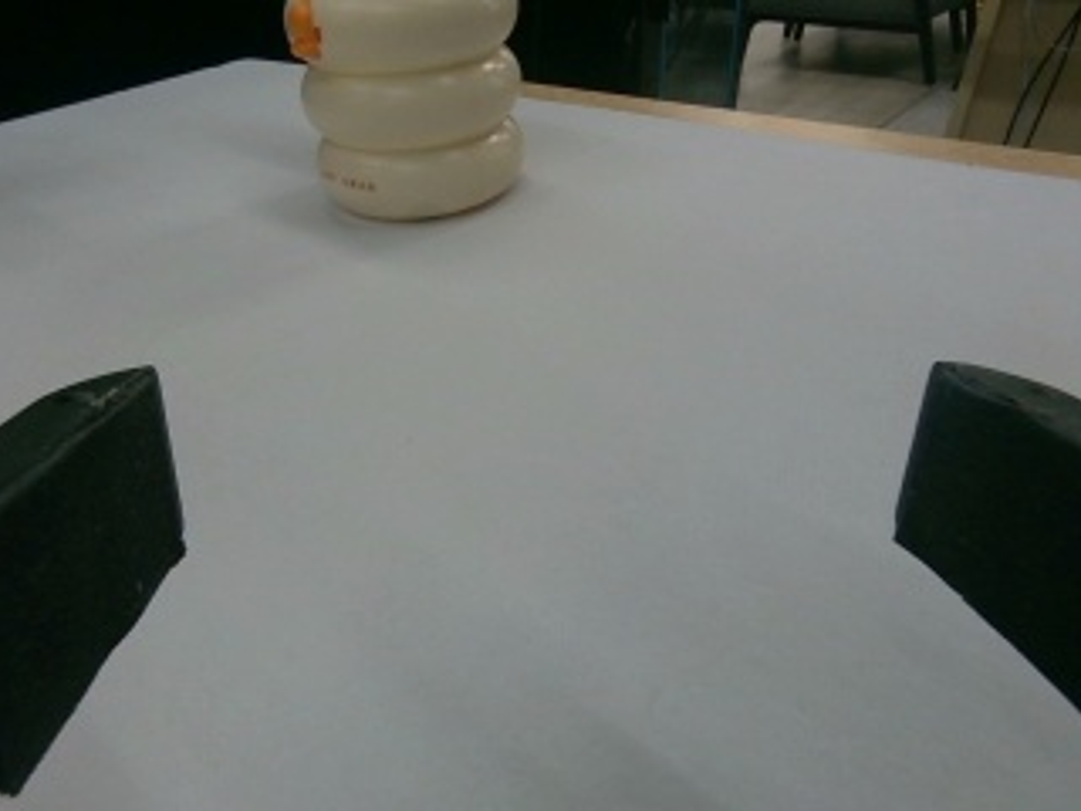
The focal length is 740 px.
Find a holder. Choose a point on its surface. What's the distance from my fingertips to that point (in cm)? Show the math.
Where the fingertips would meet: pixel (543, 447), depth ≈ 11.2 cm
Holder: pixel (413, 106), depth ≈ 30.8 cm
Forward = object depth − fingertip depth = 30.8 − 11.2 = 19.6 cm
Right of the fingertips ≈ -3.9 cm
Down from the fingertips ≈ -13.2 cm
Distance = √(forward² + right² + down²) = √(19.6² + (-3.9)² + (-13.2)²) = 24.0 cm
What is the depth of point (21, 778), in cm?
6.4
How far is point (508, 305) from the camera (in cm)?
27.5
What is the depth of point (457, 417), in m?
0.223
